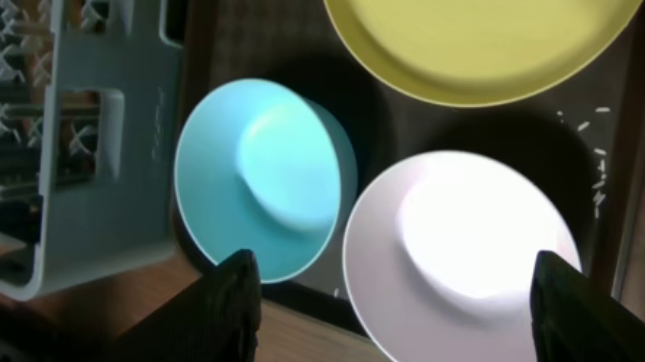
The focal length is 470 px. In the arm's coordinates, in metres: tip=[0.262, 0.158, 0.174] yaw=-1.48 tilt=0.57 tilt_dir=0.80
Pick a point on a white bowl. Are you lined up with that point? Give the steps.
White bowl: pixel (454, 222)
Where the gripper would land: (509, 185)
Offset right in the picture ≈ -0.034 m
Offset up in the picture ≈ -0.026 m
Picture right, in the arm's axes = (cos(yaw), sin(yaw)) = (cos(-1.48), sin(-1.48)) = (0.091, -0.996)
Picture up, in the arm's axes = (-sin(yaw), cos(yaw)) = (0.996, 0.091)
Move = offset right · picture right + offset up · picture up = -0.034 · (0.091, -0.996) + (-0.026) · (0.996, 0.091) = (-0.029, 0.031) m
Target = tip + move = (0.262, 0.158) + (-0.029, 0.031) = (0.233, 0.189) m
Length of the move = √((-0.029)² + 0.031²) = 0.042 m
Lined up (within 0.02 m)? 0.042 ≥ 0.02, so no
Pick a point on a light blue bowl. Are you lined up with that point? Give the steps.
Light blue bowl: pixel (264, 155)
Where the gripper would land: (509, 185)
Offset right in the picture ≈ -0.170 m
Offset up in the picture ≈ 0.006 m
Picture right, in the arm's axes = (cos(yaw), sin(yaw)) = (cos(-1.48), sin(-1.48)) = (0.091, -0.996)
Picture up, in the arm's axes = (-sin(yaw), cos(yaw)) = (0.996, 0.091)
Move = offset right · picture right + offset up · picture up = -0.170 · (0.091, -0.996) + 0.006 · (0.996, 0.091) = (-0.009, 0.170) m
Target = tip + move = (0.262, 0.158) + (-0.009, 0.170) = (0.253, 0.328) m
Length of the move = √((-0.009)² + 0.170²) = 0.170 m
Lined up (within 0.02 m)? 0.170 ≥ 0.02, so no
